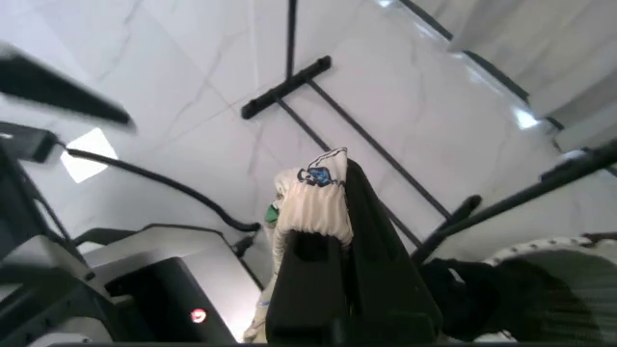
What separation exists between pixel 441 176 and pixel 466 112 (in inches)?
12.06

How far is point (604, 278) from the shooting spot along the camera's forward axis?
0.672 m

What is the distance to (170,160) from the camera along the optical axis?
97.3cm

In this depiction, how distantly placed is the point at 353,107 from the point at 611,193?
0.963 m

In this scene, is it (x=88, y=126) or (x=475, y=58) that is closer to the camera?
(x=88, y=126)

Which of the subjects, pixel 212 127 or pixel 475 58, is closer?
pixel 212 127

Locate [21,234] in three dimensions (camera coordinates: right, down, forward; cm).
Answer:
(-37.0, 7.9, 39.8)

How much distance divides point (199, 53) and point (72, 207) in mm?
676

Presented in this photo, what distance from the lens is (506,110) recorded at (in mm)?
1183

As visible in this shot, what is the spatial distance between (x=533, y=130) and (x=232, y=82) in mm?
1140

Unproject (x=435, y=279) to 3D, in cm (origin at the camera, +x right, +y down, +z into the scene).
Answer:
(21.8, 17.7, 51.9)

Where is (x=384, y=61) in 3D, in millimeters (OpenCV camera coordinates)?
(311, -449, 1229)

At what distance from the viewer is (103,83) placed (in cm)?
106.1

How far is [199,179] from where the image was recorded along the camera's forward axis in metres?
0.959

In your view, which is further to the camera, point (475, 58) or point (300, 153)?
point (475, 58)

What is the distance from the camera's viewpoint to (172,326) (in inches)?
23.11

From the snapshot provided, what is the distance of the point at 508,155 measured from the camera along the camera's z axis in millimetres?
1106

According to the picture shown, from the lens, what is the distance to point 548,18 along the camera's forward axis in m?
1.020

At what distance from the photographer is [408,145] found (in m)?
1.087

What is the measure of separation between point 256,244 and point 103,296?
0.507m

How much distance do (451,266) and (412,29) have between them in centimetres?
113.0
